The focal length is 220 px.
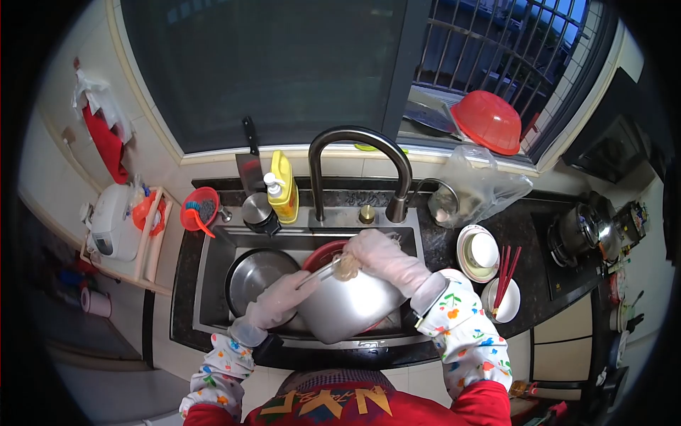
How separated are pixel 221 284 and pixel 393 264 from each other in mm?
663

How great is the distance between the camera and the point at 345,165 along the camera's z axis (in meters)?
0.666

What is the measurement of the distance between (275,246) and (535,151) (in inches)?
47.71

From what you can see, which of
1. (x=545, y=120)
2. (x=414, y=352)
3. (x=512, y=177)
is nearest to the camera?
(x=512, y=177)

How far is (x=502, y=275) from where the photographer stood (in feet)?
1.742

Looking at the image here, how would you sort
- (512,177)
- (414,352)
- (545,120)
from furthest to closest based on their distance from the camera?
(545,120)
(414,352)
(512,177)

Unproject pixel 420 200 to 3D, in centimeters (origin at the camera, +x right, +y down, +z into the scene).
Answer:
(25.3, -4.2, 74.8)

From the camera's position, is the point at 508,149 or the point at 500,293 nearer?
the point at 500,293

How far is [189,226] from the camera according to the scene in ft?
2.050

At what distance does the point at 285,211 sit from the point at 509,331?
853 mm

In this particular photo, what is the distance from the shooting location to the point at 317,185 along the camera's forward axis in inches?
20.87

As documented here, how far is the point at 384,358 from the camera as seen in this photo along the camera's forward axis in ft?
1.644

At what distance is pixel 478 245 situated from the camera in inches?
22.04

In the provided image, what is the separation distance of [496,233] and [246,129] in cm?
91.9

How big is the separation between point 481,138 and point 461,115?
12.7cm

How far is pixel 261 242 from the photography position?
33.04 inches

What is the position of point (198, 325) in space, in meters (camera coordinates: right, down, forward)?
(-0.488, 0.365, 0.503)

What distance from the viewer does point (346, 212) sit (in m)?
0.712

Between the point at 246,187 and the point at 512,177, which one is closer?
the point at 512,177

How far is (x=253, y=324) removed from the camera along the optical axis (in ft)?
1.123

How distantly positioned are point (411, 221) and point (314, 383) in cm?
55.9

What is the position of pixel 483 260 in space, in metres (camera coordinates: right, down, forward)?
(0.400, 0.144, 0.549)

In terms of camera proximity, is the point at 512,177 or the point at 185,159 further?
the point at 185,159
